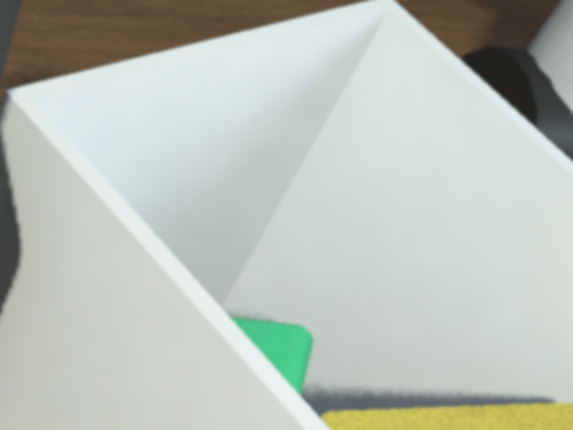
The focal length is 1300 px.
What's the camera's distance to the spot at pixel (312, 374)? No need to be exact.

The depth is 63 centimetres.

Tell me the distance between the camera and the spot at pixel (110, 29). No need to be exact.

Approximately 85 centimetres.

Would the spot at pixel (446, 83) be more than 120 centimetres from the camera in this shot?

no

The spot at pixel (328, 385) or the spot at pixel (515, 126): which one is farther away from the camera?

That would be the spot at pixel (328, 385).

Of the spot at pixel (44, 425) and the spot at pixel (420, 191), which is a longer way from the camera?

The spot at pixel (420, 191) is further away.

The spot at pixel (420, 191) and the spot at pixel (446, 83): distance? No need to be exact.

~5 centimetres

